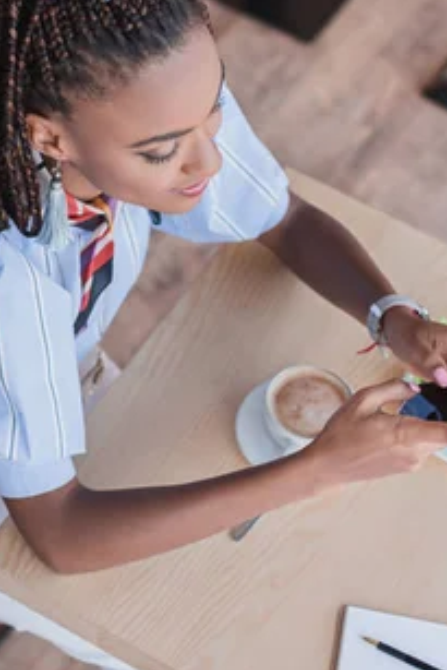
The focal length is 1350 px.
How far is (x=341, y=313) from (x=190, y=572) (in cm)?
34

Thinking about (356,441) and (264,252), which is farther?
(264,252)

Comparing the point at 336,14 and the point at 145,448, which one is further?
the point at 336,14

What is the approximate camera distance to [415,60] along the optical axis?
271 centimetres

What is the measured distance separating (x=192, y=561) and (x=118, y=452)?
0.46 ft

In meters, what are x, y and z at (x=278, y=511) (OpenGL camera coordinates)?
(0.05, -0.17, -1.27)

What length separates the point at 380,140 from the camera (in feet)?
8.49

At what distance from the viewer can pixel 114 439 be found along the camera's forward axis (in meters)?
1.31

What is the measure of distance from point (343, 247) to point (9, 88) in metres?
0.44

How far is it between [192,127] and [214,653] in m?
0.46

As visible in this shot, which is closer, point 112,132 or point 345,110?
point 112,132

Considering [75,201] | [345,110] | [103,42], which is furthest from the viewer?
[345,110]

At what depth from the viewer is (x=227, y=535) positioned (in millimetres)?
1252

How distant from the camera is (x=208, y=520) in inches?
47.2

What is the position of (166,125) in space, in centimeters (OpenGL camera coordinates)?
(-5, 17, -113)

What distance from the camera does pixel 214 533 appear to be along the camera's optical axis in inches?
48.0

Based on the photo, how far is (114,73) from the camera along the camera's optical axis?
108 centimetres

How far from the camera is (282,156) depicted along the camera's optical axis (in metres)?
2.53

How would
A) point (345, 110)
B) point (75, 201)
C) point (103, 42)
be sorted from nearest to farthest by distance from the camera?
point (103, 42), point (75, 201), point (345, 110)

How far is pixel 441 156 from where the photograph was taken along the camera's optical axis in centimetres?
258

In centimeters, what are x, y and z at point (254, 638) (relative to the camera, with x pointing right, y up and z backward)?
(3, -27, -119)

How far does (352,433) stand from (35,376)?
0.91ft

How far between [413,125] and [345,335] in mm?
1298
